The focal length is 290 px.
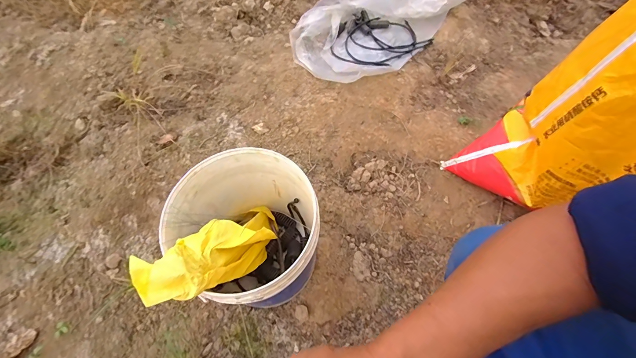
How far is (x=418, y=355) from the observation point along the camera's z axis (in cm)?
23.0

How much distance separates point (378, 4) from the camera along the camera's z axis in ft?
3.38

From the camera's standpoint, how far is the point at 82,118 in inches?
37.12

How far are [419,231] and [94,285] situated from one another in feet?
2.61

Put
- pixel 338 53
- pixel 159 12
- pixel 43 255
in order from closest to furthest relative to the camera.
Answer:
pixel 43 255
pixel 338 53
pixel 159 12

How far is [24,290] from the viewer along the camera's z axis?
687 mm

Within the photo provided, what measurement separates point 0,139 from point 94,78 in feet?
1.07

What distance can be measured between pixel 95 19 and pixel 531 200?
5.304ft

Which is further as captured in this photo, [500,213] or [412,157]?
[412,157]

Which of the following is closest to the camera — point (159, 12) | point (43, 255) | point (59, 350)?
point (59, 350)

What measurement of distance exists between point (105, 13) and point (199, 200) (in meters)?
1.14

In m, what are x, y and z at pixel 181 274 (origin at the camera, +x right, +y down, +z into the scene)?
(-0.170, 0.119, 0.360)

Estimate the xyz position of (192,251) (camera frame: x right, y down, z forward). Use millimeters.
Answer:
(-179, 103, 411)

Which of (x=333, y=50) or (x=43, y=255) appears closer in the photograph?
(x=43, y=255)

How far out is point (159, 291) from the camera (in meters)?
0.35

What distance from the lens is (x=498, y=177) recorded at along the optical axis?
670 millimetres

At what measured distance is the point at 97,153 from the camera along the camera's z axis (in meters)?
0.87

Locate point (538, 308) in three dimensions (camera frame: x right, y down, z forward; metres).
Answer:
(0.176, 0.104, 0.231)

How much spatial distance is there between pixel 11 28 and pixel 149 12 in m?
0.55

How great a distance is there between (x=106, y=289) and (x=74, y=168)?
0.41 meters

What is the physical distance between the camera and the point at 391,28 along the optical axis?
3.446 ft

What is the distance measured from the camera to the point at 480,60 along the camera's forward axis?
1000 millimetres

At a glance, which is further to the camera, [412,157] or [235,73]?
[235,73]
